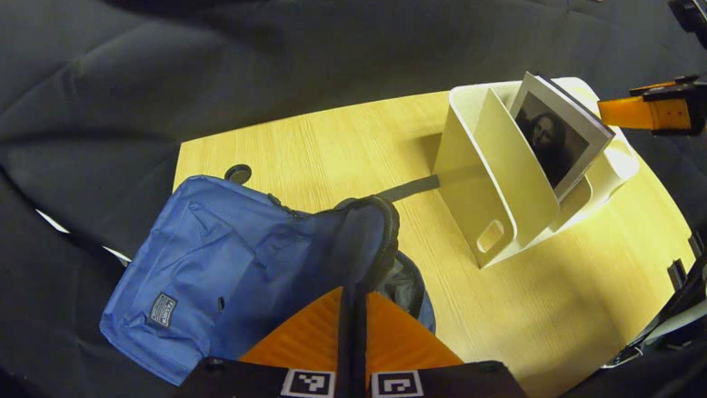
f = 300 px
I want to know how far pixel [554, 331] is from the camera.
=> 35.9cm
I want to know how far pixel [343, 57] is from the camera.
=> 47.5cm
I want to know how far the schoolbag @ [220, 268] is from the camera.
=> 33.4cm
